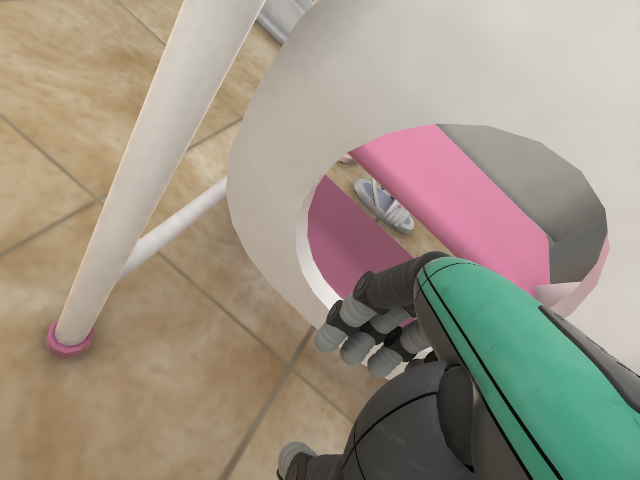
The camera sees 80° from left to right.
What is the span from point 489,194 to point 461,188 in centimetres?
5.4

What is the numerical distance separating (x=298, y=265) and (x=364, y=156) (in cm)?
11.4

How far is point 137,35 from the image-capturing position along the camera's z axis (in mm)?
632

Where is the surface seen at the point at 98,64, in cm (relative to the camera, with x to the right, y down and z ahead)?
(-32.0, -25.4, 55.5)

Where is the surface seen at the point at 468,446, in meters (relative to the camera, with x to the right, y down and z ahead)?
(0.033, 0.045, 0.084)

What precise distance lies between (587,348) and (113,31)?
0.738 metres

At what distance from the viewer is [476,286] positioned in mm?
109

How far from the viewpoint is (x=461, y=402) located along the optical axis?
0.086 meters

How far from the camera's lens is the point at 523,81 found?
158 millimetres

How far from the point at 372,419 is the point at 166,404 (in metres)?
0.349

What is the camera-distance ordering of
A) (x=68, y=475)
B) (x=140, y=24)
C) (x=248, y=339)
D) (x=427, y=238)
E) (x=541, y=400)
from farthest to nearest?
(x=427, y=238)
(x=140, y=24)
(x=248, y=339)
(x=68, y=475)
(x=541, y=400)

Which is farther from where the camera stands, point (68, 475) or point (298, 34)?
point (68, 475)

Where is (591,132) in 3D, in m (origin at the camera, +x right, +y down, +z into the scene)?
(0.111, -0.044, 0.157)

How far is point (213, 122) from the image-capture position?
62.7cm

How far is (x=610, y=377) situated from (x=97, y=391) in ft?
1.317

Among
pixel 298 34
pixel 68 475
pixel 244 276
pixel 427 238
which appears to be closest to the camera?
pixel 298 34

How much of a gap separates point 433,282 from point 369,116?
0.368ft

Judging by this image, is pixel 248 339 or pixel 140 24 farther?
pixel 140 24

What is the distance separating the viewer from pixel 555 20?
5.55 inches

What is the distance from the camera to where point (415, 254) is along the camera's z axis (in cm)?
75.7

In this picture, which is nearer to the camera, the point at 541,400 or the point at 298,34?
the point at 541,400

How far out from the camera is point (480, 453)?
0.253 feet

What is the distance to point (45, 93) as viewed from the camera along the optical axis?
19.04 inches
